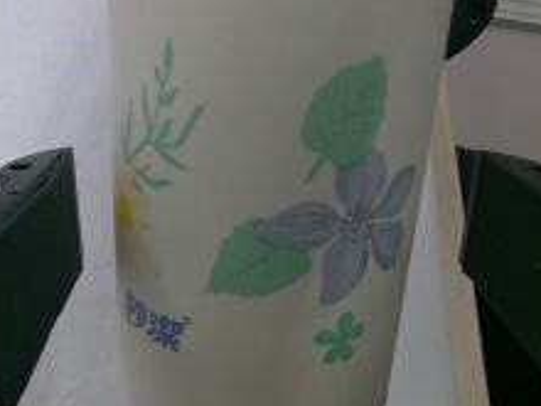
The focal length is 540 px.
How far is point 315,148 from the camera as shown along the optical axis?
7.3 centimetres

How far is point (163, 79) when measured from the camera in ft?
0.241

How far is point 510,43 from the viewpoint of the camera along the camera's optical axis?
3.629ft

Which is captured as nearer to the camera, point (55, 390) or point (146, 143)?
point (146, 143)

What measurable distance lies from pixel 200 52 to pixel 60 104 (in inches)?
6.76

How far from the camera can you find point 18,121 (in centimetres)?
21.5

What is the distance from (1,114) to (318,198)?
188 mm

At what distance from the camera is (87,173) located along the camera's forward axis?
0.676 feet

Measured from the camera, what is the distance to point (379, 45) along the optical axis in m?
0.072

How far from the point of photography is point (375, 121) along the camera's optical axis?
0.075m

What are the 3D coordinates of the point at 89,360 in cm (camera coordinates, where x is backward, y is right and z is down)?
(-17.4, -6.0, 5.2)

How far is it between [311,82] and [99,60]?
18.8cm

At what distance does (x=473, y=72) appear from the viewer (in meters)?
1.061

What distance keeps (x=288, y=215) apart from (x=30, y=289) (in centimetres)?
4.3

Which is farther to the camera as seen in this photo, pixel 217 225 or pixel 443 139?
pixel 443 139

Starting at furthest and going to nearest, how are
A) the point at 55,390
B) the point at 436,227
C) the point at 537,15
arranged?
the point at 537,15
the point at 436,227
the point at 55,390

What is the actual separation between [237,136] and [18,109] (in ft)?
0.591

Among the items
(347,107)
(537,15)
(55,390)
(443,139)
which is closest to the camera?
(347,107)

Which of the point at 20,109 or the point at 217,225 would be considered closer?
the point at 217,225

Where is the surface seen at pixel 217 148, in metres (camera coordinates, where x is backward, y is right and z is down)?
(-0.074, -0.007, -0.008)

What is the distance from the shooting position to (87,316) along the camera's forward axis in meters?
0.181

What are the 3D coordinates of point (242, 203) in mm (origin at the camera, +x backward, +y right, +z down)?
(-76, -4, 0)

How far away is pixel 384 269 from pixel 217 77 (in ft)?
0.133
